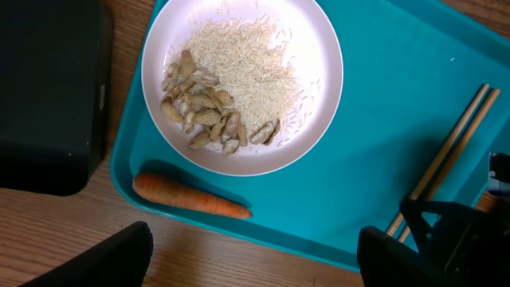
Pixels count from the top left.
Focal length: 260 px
Moving the plate at x=298, y=17 horizontally to reach the carrot at x=162, y=190: right or left?
Answer:
left
Which direction on screen, down or up, brings the carrot at x=162, y=190 to the plate at x=298, y=17?
Answer:
up
Moving 82 millimeters along the pointing direction, do the gripper's fingertips undershoot the plate at x=298, y=17? Yes or no?
Answer:
yes
